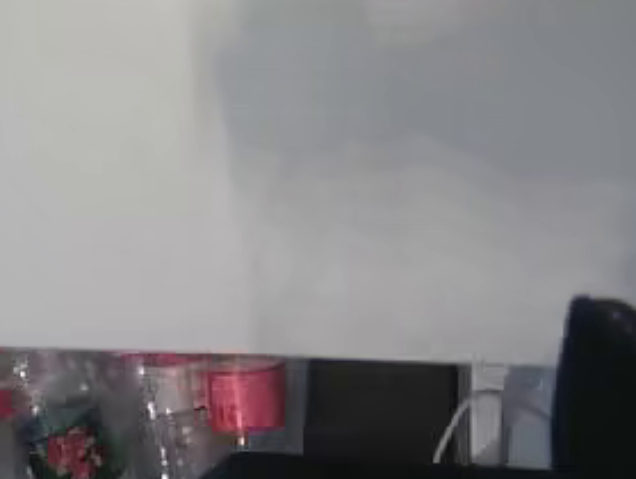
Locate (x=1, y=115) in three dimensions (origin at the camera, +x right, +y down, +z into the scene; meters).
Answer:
(-0.068, -0.026, 0.235)

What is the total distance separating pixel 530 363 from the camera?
0.815 feet

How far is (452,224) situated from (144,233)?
0.066 meters

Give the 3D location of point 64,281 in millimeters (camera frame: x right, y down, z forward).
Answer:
(-56, 10, 249)

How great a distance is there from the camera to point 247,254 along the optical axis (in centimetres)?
24.3

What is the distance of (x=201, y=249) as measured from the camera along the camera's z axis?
0.244 metres

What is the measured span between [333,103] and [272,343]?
5.7cm

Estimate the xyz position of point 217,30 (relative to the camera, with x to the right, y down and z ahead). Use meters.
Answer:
(-0.020, -0.042, 0.225)

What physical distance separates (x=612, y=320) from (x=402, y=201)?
0.122m

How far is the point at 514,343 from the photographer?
24.7 cm

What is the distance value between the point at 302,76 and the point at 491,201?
4.7 centimetres

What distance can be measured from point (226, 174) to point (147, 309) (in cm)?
3.7

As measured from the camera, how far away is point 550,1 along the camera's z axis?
8.59 inches

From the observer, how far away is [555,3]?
0.218m

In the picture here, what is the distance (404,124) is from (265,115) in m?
0.029

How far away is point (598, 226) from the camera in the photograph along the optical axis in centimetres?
23.5

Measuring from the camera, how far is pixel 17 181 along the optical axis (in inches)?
9.47

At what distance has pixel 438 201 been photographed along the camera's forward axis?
236 mm
